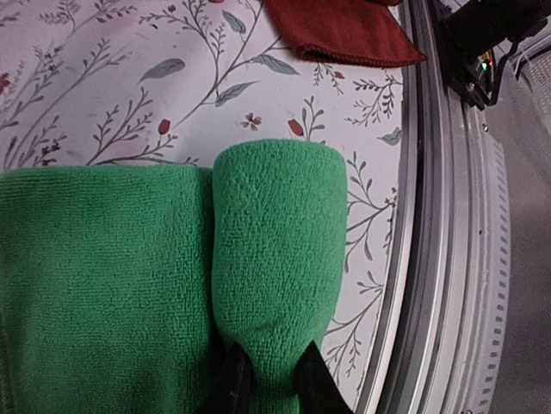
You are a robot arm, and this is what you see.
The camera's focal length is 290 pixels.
**How much further along its pointing direction must the tool tip go to reach the level of the green towel seen at <106, 247>?**
Approximately 1.2cm.

**am I lined up on the green towel seen at <106, 247> to within 4cm
Return a boolean.**
false

